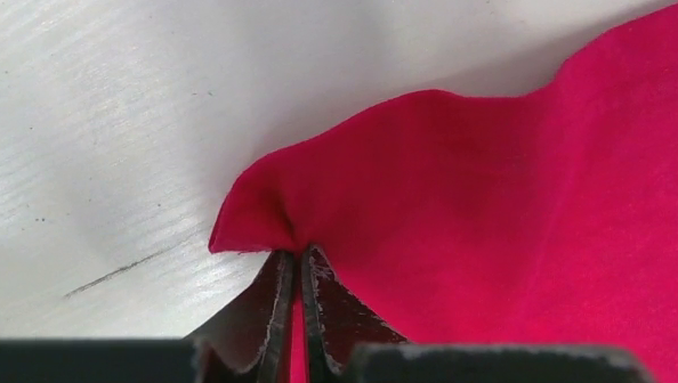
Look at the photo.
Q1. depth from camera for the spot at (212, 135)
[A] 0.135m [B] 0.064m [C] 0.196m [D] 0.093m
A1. A

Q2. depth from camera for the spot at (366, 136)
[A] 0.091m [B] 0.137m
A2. B

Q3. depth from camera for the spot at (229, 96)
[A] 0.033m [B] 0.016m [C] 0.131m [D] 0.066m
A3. C

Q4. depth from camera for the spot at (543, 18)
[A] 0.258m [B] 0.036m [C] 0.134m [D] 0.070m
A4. C

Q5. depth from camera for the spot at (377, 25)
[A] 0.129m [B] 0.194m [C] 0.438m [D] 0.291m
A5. A

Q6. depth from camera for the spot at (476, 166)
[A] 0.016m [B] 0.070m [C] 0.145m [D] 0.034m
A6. C

